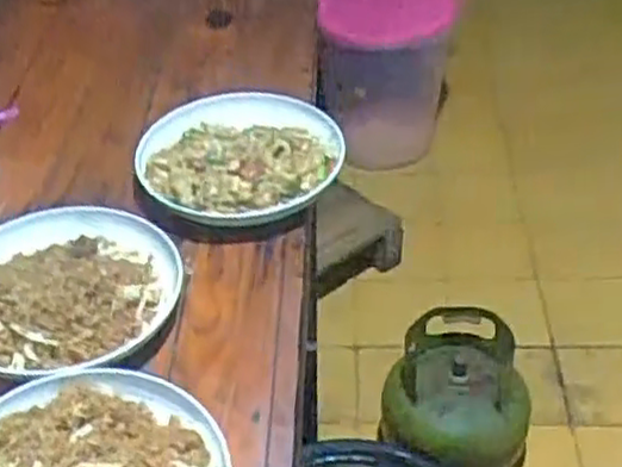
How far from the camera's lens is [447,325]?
1.440m

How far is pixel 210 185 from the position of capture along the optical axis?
85.6 cm

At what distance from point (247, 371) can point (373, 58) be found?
1429 mm

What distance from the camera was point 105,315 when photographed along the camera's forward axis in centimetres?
72.2

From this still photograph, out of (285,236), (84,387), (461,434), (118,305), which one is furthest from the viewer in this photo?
(461,434)

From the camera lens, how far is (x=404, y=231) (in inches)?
75.35

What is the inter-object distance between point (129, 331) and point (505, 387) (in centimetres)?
88.9

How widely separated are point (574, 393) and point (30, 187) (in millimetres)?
1092

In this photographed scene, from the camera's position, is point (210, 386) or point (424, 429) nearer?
point (210, 386)

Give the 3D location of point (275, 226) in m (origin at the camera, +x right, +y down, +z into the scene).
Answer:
(-0.034, -0.006, 0.841)

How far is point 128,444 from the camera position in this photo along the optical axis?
61.8cm

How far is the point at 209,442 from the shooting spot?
630mm

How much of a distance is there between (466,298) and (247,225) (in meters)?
1.197

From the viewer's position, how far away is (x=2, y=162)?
3.239ft

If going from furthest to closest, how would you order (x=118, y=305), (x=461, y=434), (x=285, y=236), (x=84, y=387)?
(x=461, y=434) > (x=285, y=236) > (x=118, y=305) > (x=84, y=387)

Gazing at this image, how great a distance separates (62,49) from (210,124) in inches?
9.40

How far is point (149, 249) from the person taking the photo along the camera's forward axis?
2.628ft

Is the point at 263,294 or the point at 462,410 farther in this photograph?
the point at 462,410

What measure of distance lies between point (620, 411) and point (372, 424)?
17.56 inches

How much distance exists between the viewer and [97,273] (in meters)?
0.734

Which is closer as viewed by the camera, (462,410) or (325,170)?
(325,170)

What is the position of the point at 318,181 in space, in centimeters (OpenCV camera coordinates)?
(0.7, -5.2, 87.9)

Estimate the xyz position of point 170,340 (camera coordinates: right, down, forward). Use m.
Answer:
(-0.118, 0.089, 0.719)
